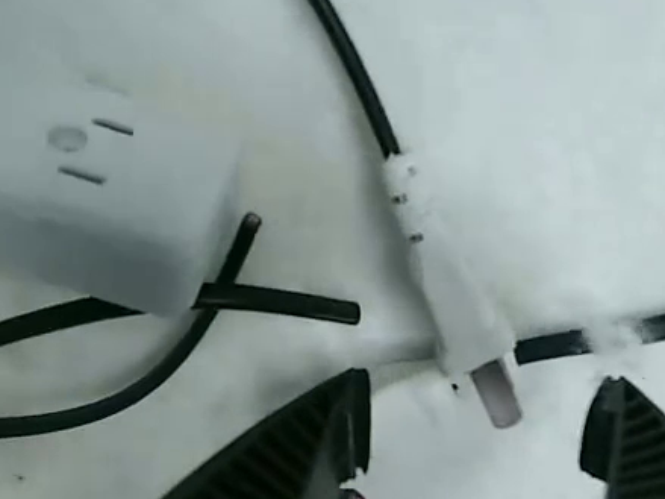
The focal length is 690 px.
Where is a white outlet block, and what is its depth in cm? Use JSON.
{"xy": [68, 184], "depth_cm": 10.2}
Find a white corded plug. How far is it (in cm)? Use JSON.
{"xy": [476, 337], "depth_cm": 14.2}
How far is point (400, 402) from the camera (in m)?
0.15
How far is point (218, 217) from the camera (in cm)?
11.4
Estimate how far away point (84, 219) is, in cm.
9.9
